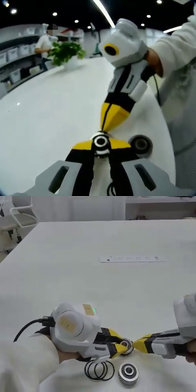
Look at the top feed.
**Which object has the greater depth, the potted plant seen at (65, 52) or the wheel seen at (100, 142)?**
potted plant

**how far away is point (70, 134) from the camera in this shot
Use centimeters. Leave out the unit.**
16.0

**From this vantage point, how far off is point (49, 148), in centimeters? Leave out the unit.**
12.9

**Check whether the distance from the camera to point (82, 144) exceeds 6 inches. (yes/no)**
no

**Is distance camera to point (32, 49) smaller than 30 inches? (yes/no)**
no

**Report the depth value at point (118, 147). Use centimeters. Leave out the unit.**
8.4

